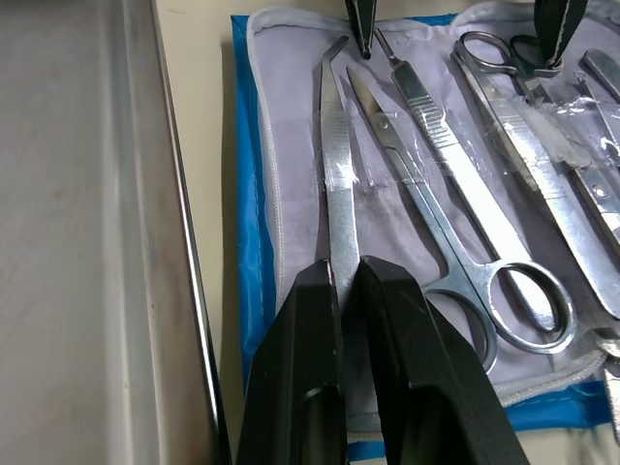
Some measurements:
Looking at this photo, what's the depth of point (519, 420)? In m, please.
about 0.089 m
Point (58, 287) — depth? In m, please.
about 0.113 m
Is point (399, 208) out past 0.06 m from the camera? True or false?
true
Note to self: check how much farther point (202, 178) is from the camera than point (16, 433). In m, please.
about 0.033 m
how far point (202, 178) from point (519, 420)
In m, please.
about 0.112 m
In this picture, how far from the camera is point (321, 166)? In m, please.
about 0.120 m
